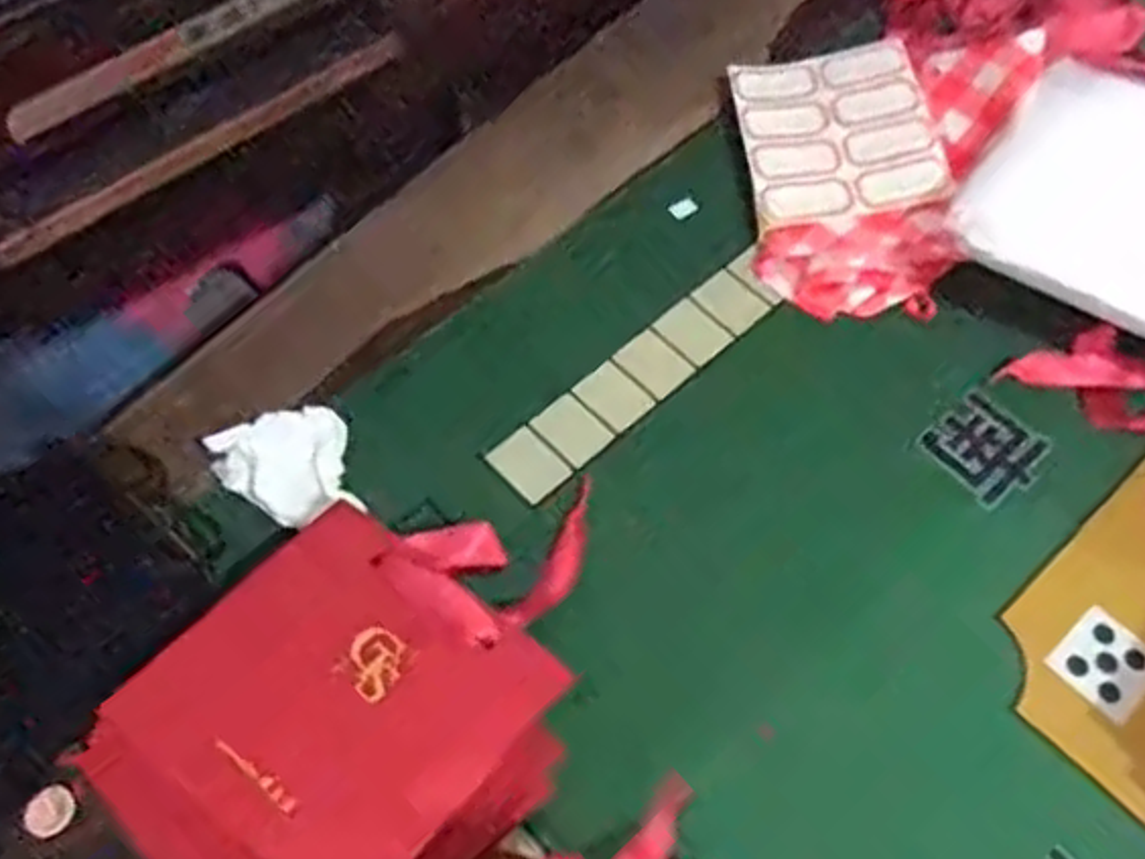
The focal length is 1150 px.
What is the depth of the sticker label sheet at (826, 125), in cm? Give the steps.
Edges: (746, 165), (939, 128)
Actual size ≈ 12.0 cm
Apparent size = √((939 − 746)² + (165 − 128)²) = 197 px
Distance = focal length × actual size / apparent size = 1150 × 12.0 / 197 = 70.1 cm
